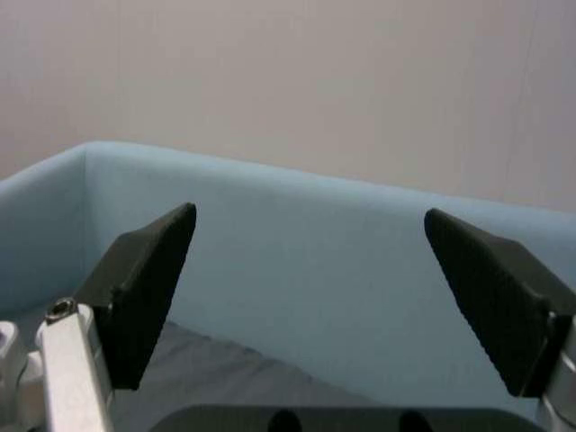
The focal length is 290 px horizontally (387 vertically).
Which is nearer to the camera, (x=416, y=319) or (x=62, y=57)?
(x=416, y=319)

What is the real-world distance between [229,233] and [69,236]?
507 millimetres

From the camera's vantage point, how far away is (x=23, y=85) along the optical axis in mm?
1060

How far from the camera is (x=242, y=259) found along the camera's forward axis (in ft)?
2.503

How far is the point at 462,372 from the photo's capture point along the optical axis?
0.622 m

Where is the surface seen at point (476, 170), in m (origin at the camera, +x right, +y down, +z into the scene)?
(0.430, -0.079, 0.652)

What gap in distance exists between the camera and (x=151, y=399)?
1.901 feet

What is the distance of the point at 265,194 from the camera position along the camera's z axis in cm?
72.2

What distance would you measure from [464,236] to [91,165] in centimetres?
102.5

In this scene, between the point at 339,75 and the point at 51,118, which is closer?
the point at 339,75

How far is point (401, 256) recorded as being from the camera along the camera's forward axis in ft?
2.081

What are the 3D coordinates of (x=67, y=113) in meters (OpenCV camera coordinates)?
(-0.768, -0.273, 1.017)

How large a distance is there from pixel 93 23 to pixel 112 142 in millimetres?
309

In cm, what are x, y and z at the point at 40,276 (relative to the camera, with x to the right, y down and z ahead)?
(-69.3, 12.6, 81.7)

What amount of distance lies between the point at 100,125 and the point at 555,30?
1.236 m

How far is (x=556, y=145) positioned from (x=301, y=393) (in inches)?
26.54

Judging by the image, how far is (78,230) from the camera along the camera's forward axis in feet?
2.890

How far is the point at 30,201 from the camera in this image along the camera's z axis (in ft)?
2.524

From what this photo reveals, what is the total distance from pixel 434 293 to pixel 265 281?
0.392 metres

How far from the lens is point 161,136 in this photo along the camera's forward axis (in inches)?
35.79

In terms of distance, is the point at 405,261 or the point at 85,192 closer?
the point at 405,261
